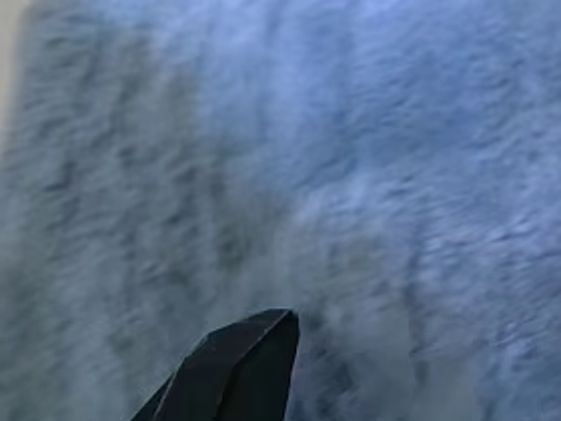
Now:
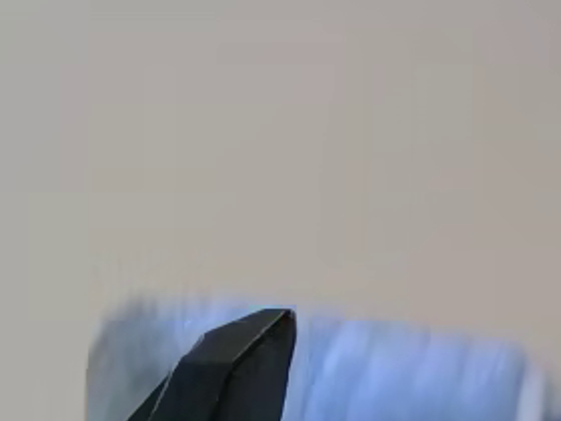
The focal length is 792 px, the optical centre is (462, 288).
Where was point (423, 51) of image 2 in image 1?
out of view
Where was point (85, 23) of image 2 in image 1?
out of view
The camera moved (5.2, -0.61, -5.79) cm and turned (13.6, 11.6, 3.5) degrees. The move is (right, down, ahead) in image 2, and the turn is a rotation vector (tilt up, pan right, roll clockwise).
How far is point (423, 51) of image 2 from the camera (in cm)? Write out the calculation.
Match in image 1: out of view, so can't triangulate
Depth ≈ 31.9 cm
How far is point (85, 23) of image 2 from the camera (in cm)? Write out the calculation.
Match in image 1: out of view, so can't triangulate
Depth ≈ 31.0 cm
